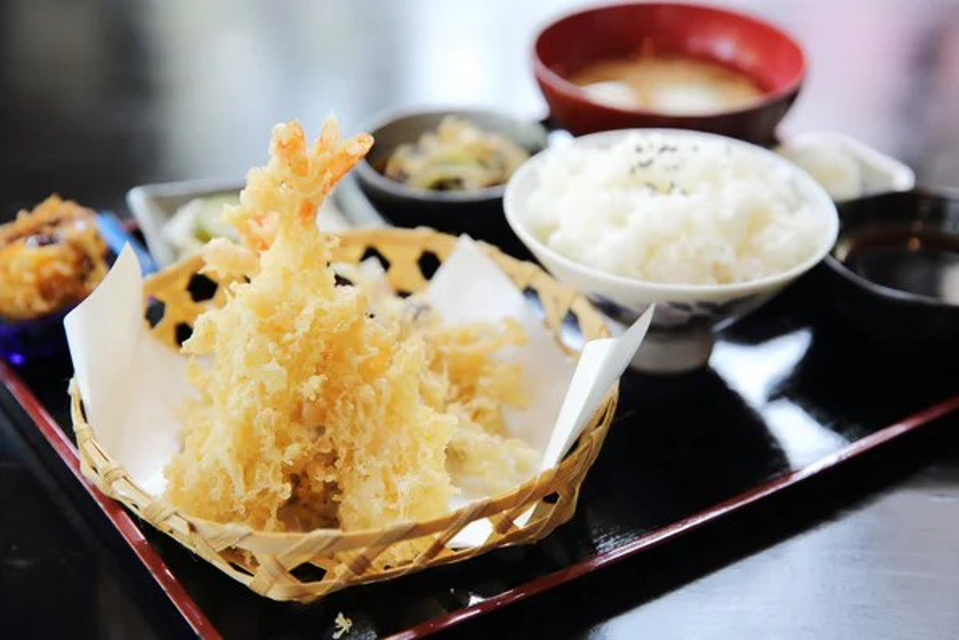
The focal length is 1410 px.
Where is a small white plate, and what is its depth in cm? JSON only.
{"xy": [184, 191], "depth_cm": 62.1}
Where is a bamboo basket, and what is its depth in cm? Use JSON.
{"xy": [334, 546], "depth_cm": 40.1}
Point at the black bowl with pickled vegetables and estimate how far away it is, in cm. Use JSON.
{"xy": [448, 170], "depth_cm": 63.3}
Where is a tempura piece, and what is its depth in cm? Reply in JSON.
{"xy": [304, 373], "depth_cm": 44.3}
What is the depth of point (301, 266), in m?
0.45
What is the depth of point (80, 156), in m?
0.71
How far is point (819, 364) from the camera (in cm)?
55.8
